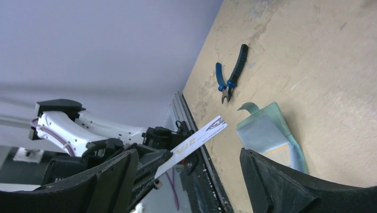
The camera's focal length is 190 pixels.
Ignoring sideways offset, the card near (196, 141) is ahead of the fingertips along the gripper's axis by 0.042 m.
